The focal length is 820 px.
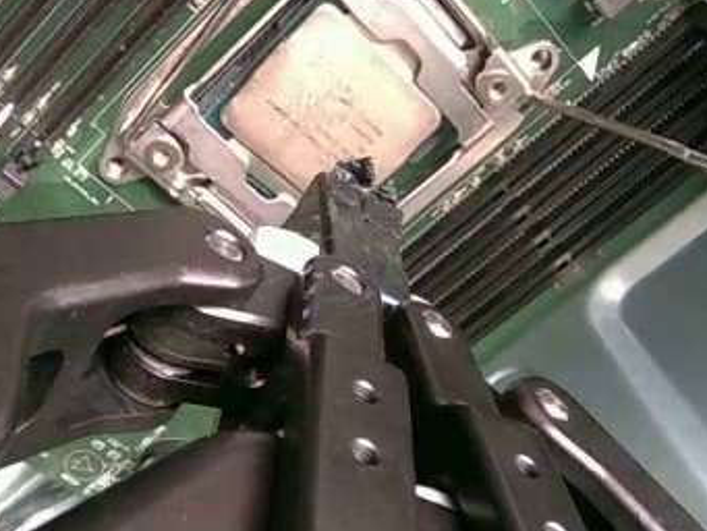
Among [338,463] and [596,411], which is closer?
[338,463]

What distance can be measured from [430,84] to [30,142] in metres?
0.10

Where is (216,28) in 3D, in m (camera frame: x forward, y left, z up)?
(0.191, 0.032, 0.056)

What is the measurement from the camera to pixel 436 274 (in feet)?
0.76

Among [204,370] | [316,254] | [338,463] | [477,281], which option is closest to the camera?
[338,463]

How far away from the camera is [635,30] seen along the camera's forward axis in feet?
0.68

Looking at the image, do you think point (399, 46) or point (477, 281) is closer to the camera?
point (399, 46)

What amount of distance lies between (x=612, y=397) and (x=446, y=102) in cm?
8.5

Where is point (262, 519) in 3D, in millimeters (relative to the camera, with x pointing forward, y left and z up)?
(79, 9, -24)

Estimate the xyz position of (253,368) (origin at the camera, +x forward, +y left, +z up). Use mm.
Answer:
(117, 14, -15)

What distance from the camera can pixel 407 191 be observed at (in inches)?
8.64

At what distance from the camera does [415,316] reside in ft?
0.42

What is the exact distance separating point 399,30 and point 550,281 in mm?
89

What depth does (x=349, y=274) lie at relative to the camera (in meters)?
0.13

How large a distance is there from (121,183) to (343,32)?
0.07 meters

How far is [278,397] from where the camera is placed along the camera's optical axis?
0.10m

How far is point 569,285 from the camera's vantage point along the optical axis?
0.24 metres

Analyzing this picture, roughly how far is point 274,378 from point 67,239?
0.108ft

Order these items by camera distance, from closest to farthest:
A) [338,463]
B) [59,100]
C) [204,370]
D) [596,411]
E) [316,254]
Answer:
[338,463]
[204,370]
[316,254]
[59,100]
[596,411]

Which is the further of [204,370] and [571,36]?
[571,36]

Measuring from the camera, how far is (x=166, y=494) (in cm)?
7.6

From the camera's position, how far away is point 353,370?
0.10 metres
